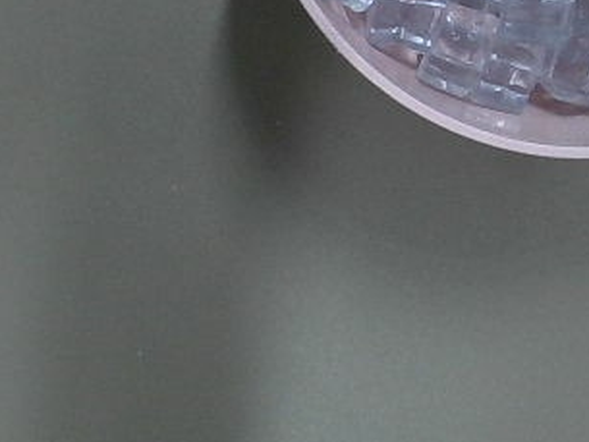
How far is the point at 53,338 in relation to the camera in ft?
1.208

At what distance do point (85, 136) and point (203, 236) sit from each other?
62 millimetres

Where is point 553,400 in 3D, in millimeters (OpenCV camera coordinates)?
(104, 72, 358)

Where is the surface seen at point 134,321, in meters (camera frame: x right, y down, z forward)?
(-0.064, 0.040, 0.366)

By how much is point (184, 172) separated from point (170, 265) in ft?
0.123

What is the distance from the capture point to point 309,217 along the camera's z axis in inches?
14.12

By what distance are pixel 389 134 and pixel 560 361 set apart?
11.5 centimetres

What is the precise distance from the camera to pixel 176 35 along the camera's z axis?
1.171ft

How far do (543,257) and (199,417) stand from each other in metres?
0.152

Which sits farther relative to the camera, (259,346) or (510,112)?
(259,346)

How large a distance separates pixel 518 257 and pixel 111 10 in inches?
7.50

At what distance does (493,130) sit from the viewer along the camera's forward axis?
10.78 inches

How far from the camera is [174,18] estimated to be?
35.7 cm

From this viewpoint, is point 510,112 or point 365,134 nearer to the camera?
point 510,112

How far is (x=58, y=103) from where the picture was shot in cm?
36.2

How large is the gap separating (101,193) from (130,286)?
0.039 metres

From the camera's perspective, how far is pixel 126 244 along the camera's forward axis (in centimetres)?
36.4

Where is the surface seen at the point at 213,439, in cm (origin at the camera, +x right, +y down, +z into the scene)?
(-3.2, 8.7, 36.7)

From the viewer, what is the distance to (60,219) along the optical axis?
36.5cm

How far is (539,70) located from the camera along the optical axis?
300mm
